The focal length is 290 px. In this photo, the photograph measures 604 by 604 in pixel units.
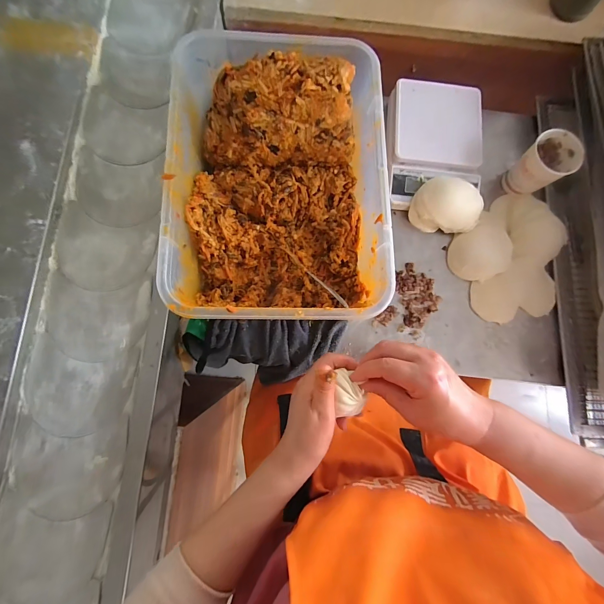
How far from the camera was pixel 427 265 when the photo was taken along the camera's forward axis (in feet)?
1.601

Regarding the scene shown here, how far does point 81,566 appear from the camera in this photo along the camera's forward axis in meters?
0.366

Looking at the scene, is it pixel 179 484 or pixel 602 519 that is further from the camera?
pixel 179 484

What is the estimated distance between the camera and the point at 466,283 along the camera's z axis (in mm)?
485

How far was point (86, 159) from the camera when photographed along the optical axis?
446mm

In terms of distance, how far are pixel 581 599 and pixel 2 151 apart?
2.581 ft

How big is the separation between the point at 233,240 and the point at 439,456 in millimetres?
427

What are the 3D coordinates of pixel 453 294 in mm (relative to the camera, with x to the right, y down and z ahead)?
(248, -13, 480)

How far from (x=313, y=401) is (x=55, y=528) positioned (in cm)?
37.6

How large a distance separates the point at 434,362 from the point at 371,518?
0.147 meters

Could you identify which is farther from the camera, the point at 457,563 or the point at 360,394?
the point at 360,394

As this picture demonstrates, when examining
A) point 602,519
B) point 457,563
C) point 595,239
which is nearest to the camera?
point 457,563

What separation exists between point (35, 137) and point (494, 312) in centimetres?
75.7

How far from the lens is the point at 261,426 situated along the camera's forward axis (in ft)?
1.487

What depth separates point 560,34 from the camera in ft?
1.711

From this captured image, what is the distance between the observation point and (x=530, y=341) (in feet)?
1.576

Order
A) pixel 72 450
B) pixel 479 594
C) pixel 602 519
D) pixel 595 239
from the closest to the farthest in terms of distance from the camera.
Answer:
pixel 479 594 < pixel 602 519 < pixel 72 450 < pixel 595 239

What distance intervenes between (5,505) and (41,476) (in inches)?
2.27

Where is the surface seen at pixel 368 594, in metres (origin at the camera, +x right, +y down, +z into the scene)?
(0.043, 0.190, 0.192)

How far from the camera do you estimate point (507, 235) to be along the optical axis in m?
0.487

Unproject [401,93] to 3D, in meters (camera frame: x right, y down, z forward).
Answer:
(0.167, -0.350, 0.493)

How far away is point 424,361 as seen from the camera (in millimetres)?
282

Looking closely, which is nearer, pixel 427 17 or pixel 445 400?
pixel 445 400
